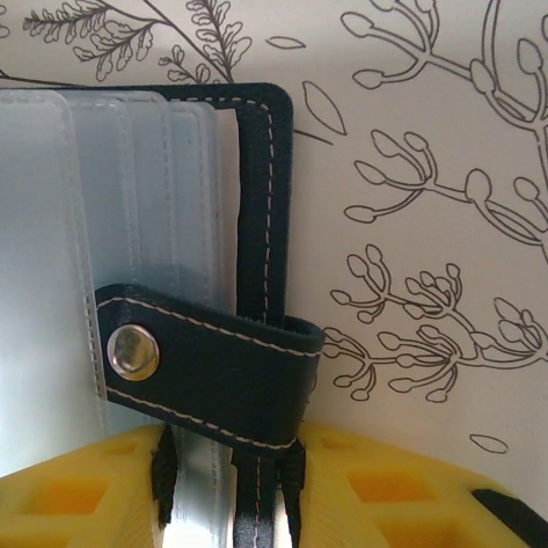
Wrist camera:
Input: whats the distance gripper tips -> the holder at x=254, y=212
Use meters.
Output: 0.048
